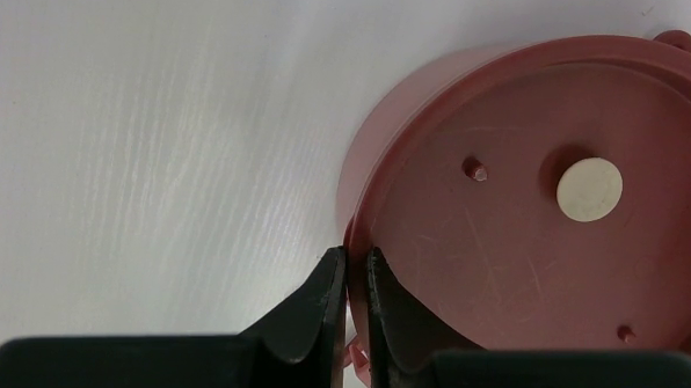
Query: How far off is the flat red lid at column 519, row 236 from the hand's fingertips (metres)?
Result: That's about 0.06 m.
